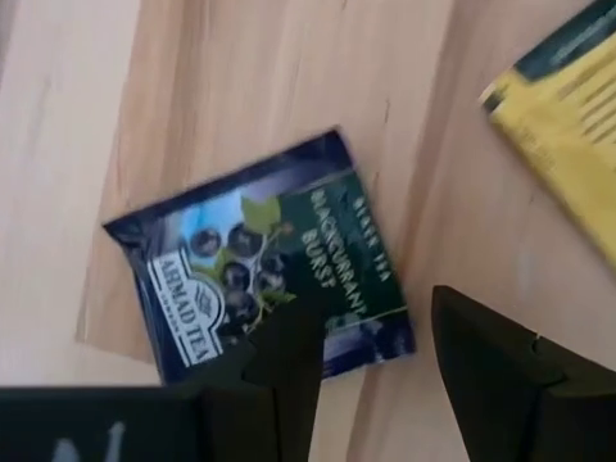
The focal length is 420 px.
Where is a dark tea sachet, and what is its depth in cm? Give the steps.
Pixel: (263, 239)
Edge pixels: (147, 326), (381, 238)
Span in the image = √((381 - 147)² + (326 - 238)²) = 250 px
Real span ≈ 7.2 cm
Depth = focal length · real span / span in the image = 420 · 7.2 / 250 = 12.1 cm
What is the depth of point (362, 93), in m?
0.118
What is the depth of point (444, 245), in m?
0.115
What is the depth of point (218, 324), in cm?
11.6
